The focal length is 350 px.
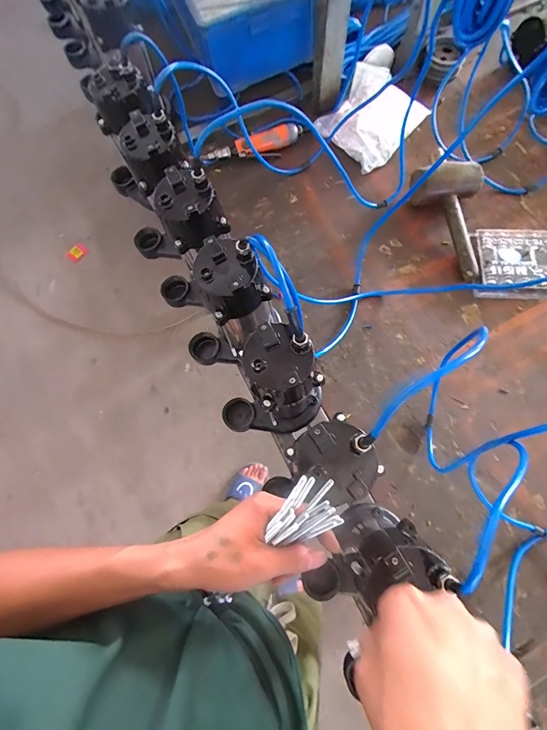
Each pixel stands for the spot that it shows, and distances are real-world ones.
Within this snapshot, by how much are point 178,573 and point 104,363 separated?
145.8 centimetres

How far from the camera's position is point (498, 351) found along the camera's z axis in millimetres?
627

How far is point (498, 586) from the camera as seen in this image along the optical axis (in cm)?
51.7

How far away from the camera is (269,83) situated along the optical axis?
85.2 centimetres

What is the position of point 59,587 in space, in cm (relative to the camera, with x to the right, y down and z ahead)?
(-19.3, 20.1, 31.2)

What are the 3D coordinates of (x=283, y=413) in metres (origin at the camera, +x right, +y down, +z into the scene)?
(0.016, 0.081, 0.576)

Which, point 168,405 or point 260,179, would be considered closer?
point 260,179

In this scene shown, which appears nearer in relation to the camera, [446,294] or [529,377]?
[529,377]

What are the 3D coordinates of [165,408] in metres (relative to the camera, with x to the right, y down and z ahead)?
(-0.467, 0.190, 1.496)

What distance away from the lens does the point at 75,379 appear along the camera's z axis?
156.2cm

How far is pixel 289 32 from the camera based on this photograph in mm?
763

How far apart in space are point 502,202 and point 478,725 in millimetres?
881

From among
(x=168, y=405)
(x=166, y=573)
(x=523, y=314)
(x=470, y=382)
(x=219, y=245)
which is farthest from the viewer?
(x=168, y=405)

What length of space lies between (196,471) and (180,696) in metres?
1.222

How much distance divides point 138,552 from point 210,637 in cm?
10.6

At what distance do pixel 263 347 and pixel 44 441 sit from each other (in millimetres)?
1539

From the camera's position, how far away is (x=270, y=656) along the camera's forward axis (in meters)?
0.394

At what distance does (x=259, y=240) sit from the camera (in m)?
0.391

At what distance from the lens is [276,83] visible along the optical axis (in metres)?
0.865

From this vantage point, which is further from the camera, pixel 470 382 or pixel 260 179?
pixel 260 179

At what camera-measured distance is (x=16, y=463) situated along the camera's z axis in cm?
150.4

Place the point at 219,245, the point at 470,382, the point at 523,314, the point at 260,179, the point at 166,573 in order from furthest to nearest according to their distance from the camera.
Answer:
the point at 260,179
the point at 523,314
the point at 470,382
the point at 219,245
the point at 166,573

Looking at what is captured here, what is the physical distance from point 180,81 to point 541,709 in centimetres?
132.0
